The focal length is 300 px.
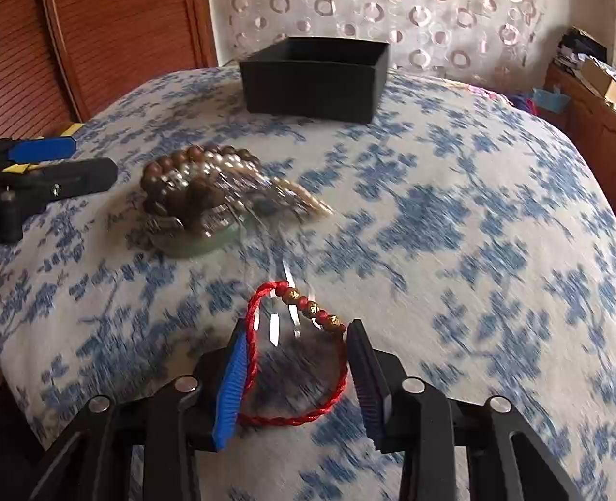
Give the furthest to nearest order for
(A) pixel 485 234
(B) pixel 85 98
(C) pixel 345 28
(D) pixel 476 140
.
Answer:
(C) pixel 345 28
(B) pixel 85 98
(D) pixel 476 140
(A) pixel 485 234

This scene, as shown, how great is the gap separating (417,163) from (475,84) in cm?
207.5

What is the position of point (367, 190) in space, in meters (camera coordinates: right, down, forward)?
(0.039, -0.039, 0.192)

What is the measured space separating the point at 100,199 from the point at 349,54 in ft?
1.01

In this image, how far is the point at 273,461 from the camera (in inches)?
3.75

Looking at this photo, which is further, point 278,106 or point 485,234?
point 278,106

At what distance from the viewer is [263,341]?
0.13m

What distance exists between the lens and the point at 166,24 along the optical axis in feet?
2.88

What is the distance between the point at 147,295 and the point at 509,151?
1.047 feet

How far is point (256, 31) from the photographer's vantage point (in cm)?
178.0

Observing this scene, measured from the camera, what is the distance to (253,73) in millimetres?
239

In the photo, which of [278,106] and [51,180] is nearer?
[51,180]

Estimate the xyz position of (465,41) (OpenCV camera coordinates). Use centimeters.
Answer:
(105.3, -138.4, 140.9)

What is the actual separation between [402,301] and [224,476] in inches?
4.47

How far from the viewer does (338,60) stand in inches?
12.09

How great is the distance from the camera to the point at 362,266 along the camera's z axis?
0.504ft

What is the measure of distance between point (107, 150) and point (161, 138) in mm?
73

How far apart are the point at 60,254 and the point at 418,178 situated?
273mm

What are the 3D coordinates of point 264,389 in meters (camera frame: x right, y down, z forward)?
(-0.018, 0.058, 0.115)

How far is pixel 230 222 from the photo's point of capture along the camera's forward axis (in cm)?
16.3

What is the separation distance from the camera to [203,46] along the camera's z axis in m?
1.15

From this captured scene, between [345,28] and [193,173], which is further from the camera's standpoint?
[345,28]

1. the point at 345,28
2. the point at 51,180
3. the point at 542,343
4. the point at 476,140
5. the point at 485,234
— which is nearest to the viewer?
the point at 51,180
